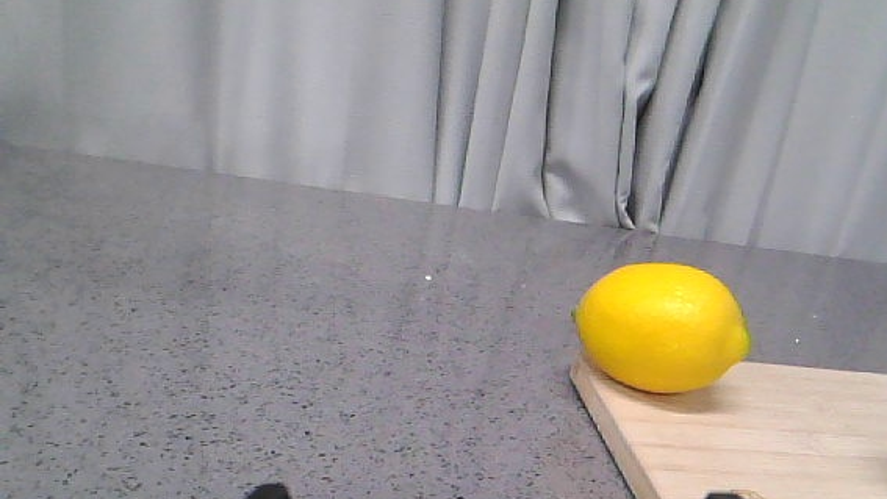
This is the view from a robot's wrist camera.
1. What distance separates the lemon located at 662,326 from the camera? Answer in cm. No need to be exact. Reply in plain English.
That's 37 centimetres.
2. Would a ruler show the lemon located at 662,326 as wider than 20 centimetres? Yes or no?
No
